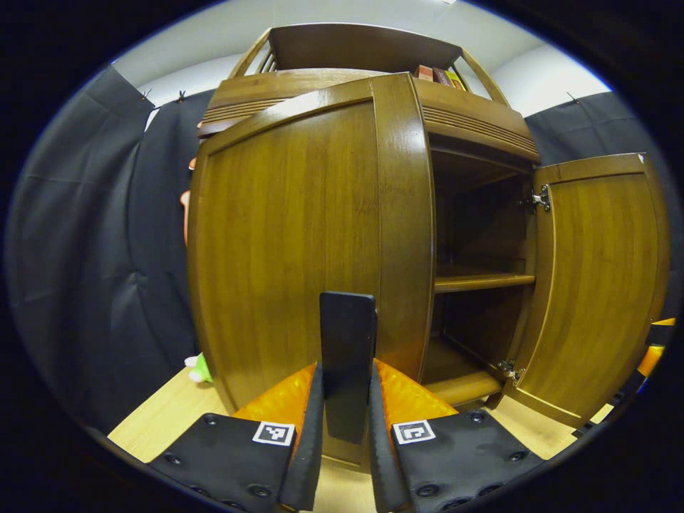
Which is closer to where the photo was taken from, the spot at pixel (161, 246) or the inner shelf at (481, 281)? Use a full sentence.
Of the two, the spot at pixel (161, 246) and the inner shelf at (481, 281), the one nearest the camera is the inner shelf at (481, 281).

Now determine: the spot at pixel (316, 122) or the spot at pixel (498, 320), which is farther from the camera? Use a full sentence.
Of the spot at pixel (316, 122) and the spot at pixel (498, 320), the one farther from the camera is the spot at pixel (498, 320).

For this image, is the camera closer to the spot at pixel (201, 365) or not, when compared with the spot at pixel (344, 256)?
no

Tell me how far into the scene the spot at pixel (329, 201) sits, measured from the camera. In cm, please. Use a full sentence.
The photo places the spot at pixel (329, 201) at a depth of 16.3 centimetres.

